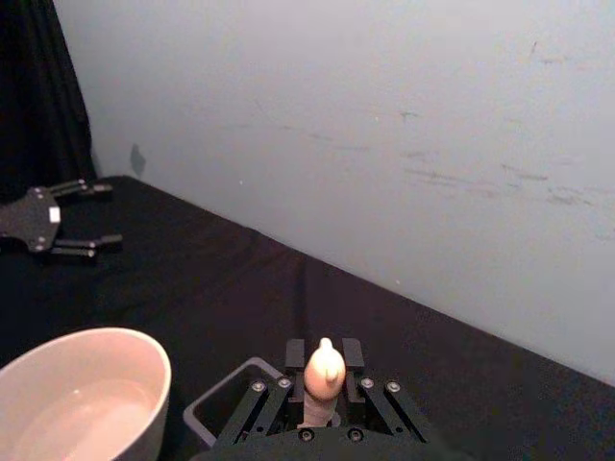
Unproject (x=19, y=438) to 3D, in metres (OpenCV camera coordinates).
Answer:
(-0.212, 0.155, 0.280)

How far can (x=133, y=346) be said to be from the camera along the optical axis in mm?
313

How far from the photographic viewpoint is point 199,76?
59.5 cm

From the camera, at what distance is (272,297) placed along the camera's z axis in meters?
0.480

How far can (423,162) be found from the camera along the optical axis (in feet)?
1.342

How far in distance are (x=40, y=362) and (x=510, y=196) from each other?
1.431 feet

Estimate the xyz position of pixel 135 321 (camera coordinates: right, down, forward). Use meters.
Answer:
(-0.196, 0.105, 0.437)

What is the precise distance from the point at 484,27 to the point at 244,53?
31.3 centimetres

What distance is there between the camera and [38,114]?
2.821 ft

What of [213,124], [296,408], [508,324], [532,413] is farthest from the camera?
[213,124]

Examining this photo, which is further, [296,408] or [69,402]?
[69,402]

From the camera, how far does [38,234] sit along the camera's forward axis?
349 mm

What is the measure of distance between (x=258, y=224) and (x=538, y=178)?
0.410 metres

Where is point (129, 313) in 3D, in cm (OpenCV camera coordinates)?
(-21.0, 9.9, 45.0)

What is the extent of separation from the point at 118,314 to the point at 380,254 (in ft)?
1.081

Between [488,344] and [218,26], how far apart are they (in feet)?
1.757

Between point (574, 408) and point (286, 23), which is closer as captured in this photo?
point (574, 408)

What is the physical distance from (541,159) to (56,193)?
0.477 meters

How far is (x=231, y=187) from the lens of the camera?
0.647 m

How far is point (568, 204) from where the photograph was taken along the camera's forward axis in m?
0.335

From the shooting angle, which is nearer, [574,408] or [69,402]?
[69,402]

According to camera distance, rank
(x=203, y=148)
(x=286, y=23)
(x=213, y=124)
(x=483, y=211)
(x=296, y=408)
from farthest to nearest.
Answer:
(x=203, y=148)
(x=213, y=124)
(x=286, y=23)
(x=483, y=211)
(x=296, y=408)

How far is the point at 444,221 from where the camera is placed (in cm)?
41.8
